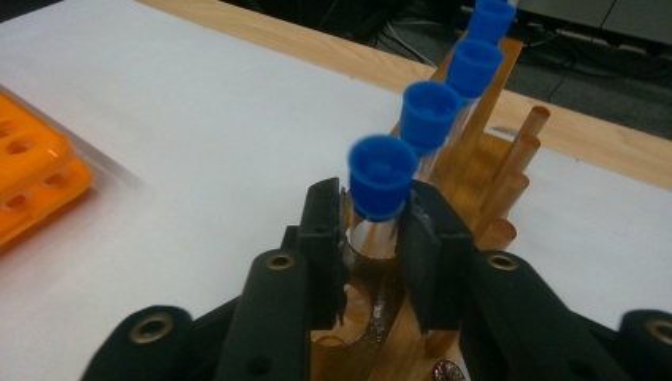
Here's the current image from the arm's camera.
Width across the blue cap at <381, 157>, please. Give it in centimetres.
Maybe 1.2 cm.

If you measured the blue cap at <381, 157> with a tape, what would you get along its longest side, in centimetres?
Probably 1.9 cm.

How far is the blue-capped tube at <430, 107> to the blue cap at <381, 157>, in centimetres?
It's about 3.5 cm.

